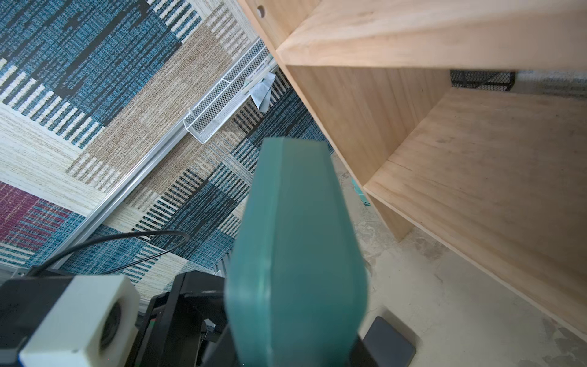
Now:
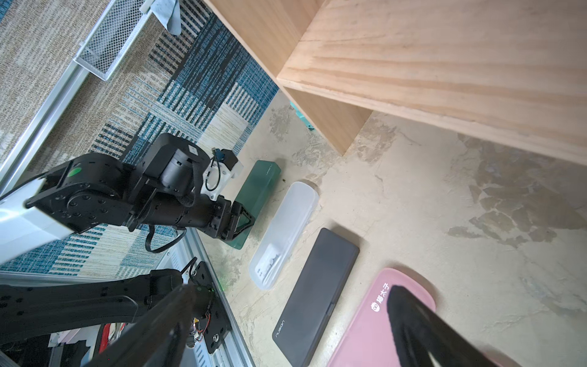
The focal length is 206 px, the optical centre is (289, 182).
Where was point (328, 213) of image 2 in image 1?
[382, 298]
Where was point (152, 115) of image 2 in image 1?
[223, 164]
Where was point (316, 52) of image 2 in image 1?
[407, 181]
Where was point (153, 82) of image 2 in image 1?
[230, 139]
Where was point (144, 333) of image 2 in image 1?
on the gripper
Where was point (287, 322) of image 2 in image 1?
out of view
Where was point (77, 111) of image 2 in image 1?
[169, 158]
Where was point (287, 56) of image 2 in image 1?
[375, 170]
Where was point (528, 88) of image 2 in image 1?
out of view
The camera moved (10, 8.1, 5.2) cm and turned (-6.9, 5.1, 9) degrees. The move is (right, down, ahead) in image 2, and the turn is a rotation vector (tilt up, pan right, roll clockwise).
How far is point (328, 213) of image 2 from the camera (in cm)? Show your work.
In image 1: (382, 298)
Lens distortion: small, but non-square pixels can throw off triangulation
Depth by eye ~ 40.2 cm
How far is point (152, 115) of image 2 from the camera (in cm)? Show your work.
In image 1: (223, 164)
Lens distortion: small
Without the rotation = (223, 164) rotated by (6.9, -5.1, -9) degrees = (197, 150)
Shift in x = 197 - 152 = 45 px
Pixels from centre = 197 - 289 = -92 px
Depth = (focal length * move right - pixels from centre * move ahead) / shift = (206 * 10 - (-92) * 5.2) / 45 = (2060 - (-478.4)) / 45 = 2538.4 / 45 = 56.4 cm
